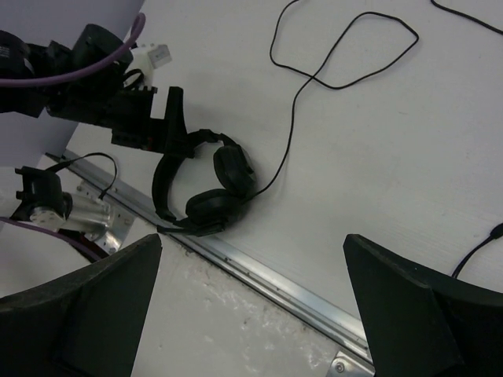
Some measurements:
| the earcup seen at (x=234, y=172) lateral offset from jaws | 1 inch left |
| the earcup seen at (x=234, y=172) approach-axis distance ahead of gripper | 9 inches |
